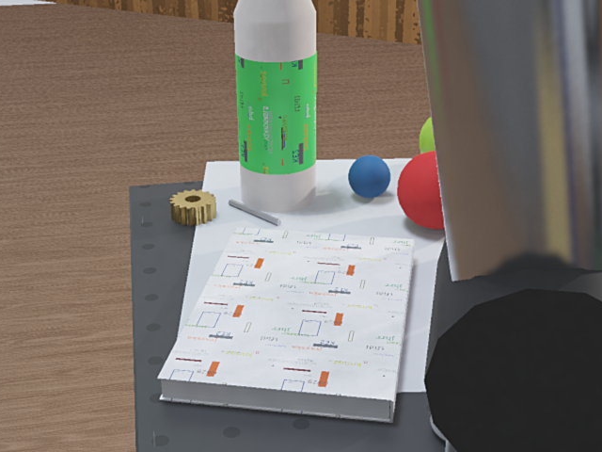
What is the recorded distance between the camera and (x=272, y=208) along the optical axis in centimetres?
90.7

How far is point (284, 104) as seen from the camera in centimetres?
86.0

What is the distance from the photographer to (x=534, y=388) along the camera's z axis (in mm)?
325

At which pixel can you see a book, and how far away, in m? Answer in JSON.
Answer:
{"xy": [297, 326], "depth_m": 0.689}

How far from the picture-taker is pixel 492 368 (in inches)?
12.76

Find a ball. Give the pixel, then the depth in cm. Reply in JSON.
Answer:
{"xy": [369, 176], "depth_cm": 91.1}

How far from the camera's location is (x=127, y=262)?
94.24 inches

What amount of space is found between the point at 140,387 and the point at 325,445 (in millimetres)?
144

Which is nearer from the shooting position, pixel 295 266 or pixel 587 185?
pixel 587 185

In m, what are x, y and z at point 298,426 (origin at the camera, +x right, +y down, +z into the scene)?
(-0.002, 0.132, 0.615)

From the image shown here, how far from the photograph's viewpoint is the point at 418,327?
721 millimetres

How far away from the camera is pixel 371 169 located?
91.1 centimetres

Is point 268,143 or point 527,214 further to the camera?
point 268,143

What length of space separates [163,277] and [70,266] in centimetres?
164.6

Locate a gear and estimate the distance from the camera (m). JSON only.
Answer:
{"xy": [193, 207], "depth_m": 0.878}

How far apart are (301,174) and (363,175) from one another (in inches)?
2.44

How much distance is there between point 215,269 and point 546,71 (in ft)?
1.660

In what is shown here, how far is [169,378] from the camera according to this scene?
0.632 meters

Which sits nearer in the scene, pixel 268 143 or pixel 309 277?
pixel 309 277

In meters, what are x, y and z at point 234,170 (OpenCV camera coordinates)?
(-0.071, -0.059, 1.003)
